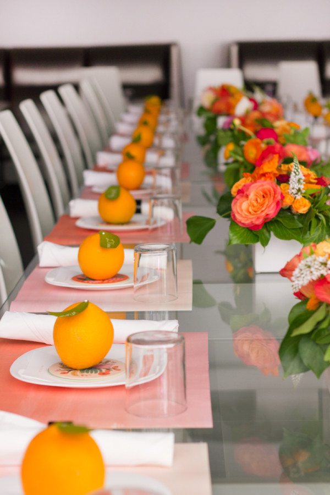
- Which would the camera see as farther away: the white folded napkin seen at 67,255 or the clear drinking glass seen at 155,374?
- The white folded napkin.
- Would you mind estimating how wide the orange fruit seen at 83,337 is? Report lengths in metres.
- 0.08 m.
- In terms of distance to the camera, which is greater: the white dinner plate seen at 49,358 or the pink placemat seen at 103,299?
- The pink placemat.
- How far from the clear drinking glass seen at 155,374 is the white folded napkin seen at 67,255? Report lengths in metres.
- 0.62 m.
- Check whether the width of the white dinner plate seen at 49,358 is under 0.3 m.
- Yep.
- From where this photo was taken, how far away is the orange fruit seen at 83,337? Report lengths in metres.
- 1.33 m.
